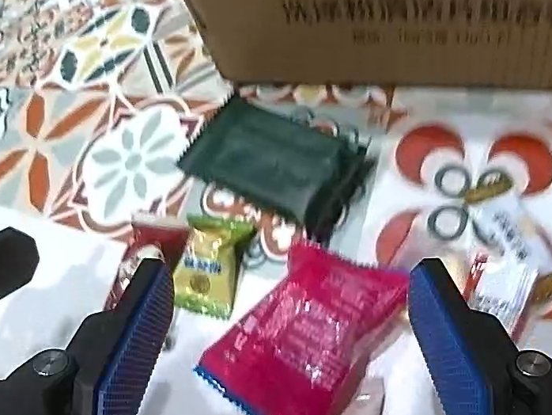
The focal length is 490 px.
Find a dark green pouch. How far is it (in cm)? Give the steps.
Position in the image: (293, 171)
Endpoints: (254, 203), (296, 122)
Size in the image = √((296 - 254)² + (203 - 122)²) = 91 px
Real size ≈ 4.5 cm
Depth = focal length · real size / size in the image = 490 · 4.5 / 91 = 24.2 cm
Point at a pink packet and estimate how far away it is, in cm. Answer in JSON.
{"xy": [289, 364], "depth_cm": 15.4}
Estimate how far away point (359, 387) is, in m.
0.164
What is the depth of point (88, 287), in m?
0.224
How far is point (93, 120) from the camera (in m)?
0.300
